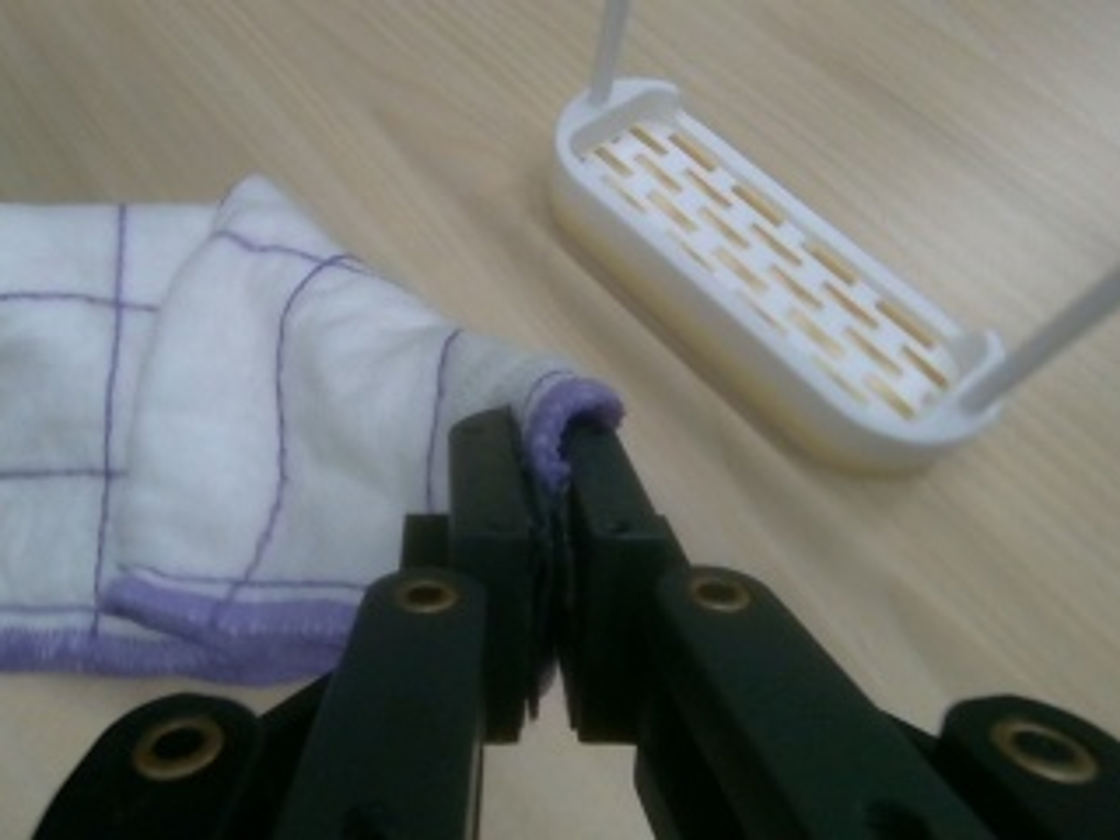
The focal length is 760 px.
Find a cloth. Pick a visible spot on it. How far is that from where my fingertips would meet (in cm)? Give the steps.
Where the fingertips would meet: pixel (513, 464), depth ≈ 11.2 cm
Cloth: pixel (148, 393), depth ≈ 18.1 cm
Forward = object depth - fingertip depth = 18.1 - 11.2 = 6.9 cm
Right of the fingertips ≈ -8.1 cm
Down from the fingertips ≈ -1.3 cm
Straight-line distance = √(forward² + right² + down²) = √(6.9² + (-8.1)² + (-1.3)²) = 10.7 cm
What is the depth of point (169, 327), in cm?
18.4
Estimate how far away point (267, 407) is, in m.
0.175
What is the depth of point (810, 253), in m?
0.256
